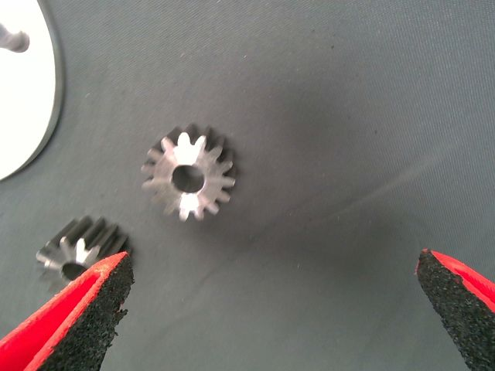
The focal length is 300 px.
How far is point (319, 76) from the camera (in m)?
0.142
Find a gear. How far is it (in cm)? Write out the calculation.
Pixel: (188, 181)
Endpoints: (160, 145), (218, 206)
Size in pixels = √((218 - 160)² + (206 - 145)²) = 84 px
Physical size ≈ 3.8 cm
Depth = focal length · physical size / size in pixels = 300 · 3.8 / 84 = 13.6 cm
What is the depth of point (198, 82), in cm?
14.2
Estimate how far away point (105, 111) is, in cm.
14.6
